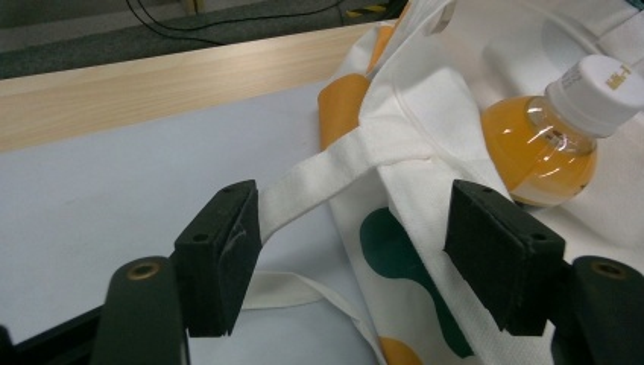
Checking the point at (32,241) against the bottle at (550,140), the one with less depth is the bottle at (550,140).
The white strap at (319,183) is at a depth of 11.7 centimeters.
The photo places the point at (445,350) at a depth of 19.1 centimeters.
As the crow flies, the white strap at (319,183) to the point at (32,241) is 21.3 centimeters.
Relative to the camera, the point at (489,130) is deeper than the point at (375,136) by 3.9 centimeters.
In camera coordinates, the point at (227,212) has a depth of 8.0 centimeters.
